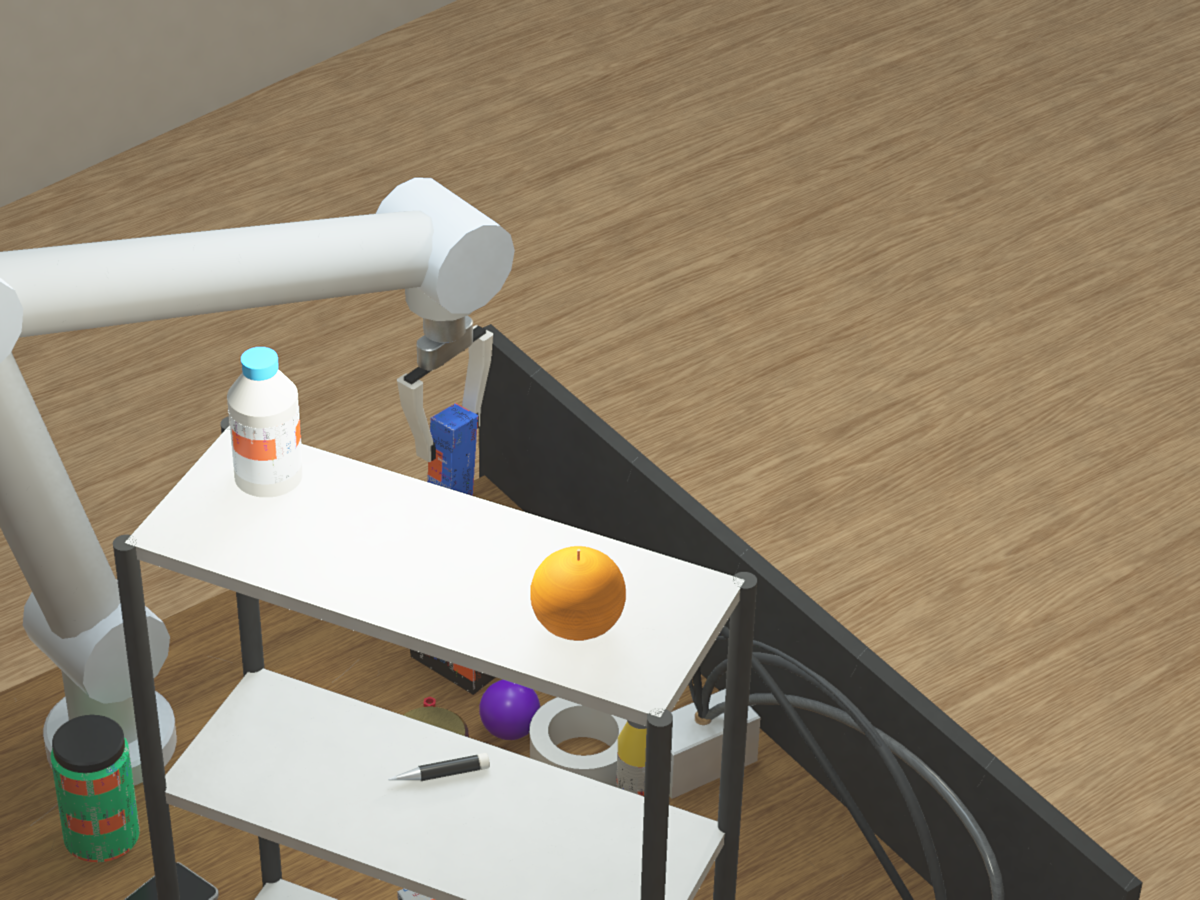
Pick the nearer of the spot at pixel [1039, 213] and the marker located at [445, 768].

the marker located at [445, 768]

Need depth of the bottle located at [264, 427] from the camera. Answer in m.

2.33m

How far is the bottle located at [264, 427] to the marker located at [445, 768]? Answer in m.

0.39m

